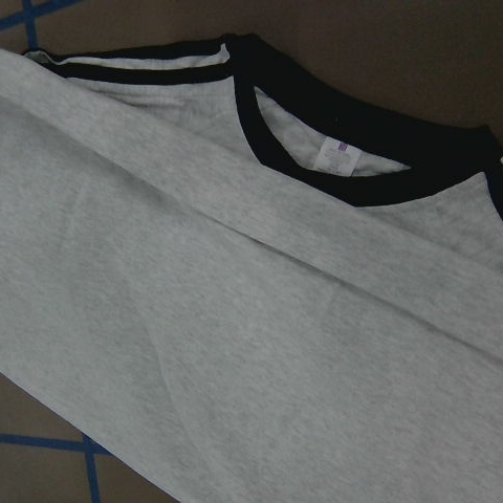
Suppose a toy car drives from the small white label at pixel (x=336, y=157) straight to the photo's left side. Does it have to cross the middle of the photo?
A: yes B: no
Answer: A
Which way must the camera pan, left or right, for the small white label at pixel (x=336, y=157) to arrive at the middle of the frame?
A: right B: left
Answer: A
